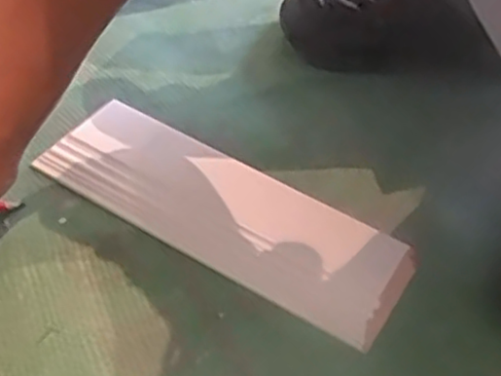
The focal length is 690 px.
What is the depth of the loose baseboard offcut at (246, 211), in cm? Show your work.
Edges: (73, 129), (396, 306)
Physical size ≈ 29.4 cm
Apparent size = √((396 − 73)² + (306 − 129)²) = 368 px
Distance = focal length × physical size / apparent size = 690 × 29.4 / 368 = 55.1 cm
